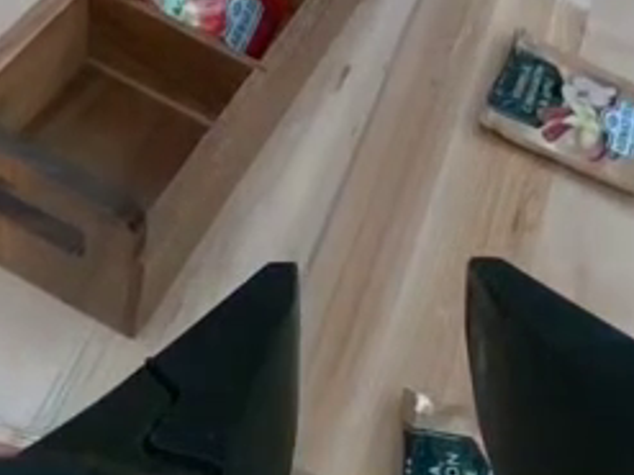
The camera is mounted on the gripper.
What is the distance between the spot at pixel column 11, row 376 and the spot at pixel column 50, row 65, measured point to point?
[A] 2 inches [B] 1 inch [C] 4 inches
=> [C]
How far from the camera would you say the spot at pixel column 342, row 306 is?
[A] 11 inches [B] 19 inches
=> [A]
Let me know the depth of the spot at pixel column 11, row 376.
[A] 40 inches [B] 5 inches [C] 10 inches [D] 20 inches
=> [C]
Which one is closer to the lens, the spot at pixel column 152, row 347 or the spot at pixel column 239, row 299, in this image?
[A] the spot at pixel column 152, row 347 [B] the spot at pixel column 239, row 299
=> [B]
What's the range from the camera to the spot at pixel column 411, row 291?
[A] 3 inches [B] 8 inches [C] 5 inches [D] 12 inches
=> [D]
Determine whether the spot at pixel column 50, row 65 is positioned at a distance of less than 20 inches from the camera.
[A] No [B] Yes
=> [B]
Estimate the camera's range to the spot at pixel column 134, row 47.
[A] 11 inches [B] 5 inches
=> [A]
